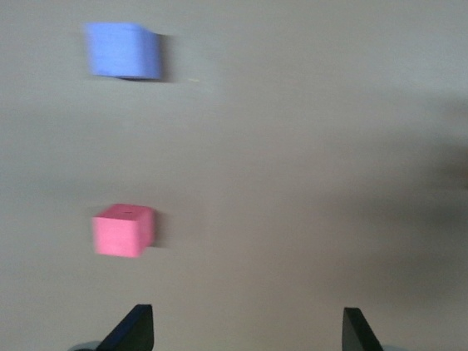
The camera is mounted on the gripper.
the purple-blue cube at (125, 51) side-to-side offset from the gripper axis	16.3 centimeters to the left
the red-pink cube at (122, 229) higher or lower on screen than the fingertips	higher
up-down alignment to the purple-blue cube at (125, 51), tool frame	22.4 centimeters up
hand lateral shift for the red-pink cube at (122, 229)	20.0 centimeters to the left
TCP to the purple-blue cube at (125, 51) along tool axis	24.2 centimeters
